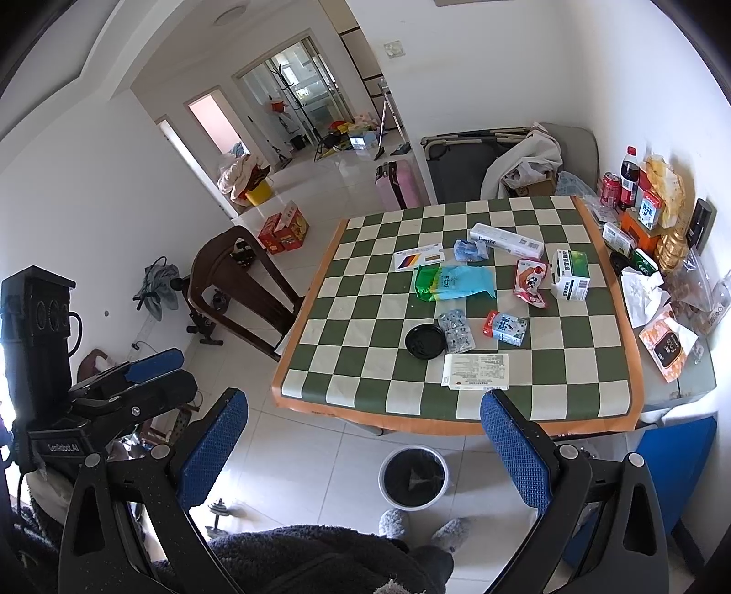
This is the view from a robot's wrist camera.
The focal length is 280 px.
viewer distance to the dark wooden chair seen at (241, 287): 112.4 cm.
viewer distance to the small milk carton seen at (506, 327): 53.2 cm.
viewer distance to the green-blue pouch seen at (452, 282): 64.9 cm.
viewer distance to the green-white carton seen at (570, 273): 48.0 cm.
